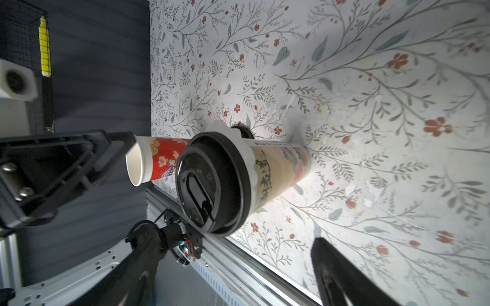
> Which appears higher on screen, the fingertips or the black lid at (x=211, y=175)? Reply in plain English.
In the picture, the black lid at (x=211, y=175) appears higher than the fingertips.
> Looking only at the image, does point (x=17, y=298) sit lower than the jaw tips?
Yes.
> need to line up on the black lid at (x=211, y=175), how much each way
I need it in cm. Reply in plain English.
Aligning the claw with the black lid at (x=211, y=175) in the gripper frame takes 2.1 centimetres left and 1.1 centimetres up.
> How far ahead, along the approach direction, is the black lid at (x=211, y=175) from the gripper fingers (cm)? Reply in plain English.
The axial distance from the jaws to the black lid at (x=211, y=175) is 5.0 centimetres.
